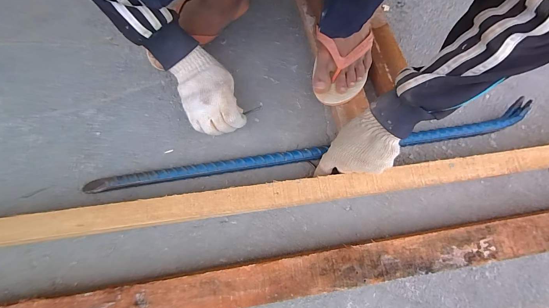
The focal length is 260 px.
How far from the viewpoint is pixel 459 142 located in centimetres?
45.9

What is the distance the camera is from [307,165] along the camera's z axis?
0.454 m

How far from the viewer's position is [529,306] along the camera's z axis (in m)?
0.384

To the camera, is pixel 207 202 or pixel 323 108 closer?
pixel 207 202

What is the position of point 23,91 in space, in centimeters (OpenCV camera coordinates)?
(-44.6, -11.1, 48.0)

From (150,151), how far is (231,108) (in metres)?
0.170

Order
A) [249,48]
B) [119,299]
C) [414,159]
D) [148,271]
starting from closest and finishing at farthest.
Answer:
[119,299]
[148,271]
[414,159]
[249,48]

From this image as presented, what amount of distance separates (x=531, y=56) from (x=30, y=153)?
2.254 ft

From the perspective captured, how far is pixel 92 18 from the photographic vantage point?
21.35 inches

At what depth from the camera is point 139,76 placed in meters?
0.501

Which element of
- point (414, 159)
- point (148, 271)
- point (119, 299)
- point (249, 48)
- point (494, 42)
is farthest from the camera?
point (249, 48)

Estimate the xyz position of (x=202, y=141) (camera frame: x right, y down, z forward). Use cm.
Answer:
(-12.6, -2.2, 46.8)

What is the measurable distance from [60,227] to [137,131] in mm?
182

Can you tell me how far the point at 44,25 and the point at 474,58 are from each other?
2.410 ft

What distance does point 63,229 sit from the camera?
0.360m

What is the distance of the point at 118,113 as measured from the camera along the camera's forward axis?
0.476 m

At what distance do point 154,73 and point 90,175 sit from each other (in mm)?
211

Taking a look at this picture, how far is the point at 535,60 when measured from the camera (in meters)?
0.247

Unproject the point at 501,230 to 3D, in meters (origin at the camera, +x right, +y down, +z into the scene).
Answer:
(0.329, 0.111, 0.374)

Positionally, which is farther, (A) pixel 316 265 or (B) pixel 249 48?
(B) pixel 249 48

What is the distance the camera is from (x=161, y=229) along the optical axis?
420 mm

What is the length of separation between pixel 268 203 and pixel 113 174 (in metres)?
0.267

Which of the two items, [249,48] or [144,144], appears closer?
[144,144]
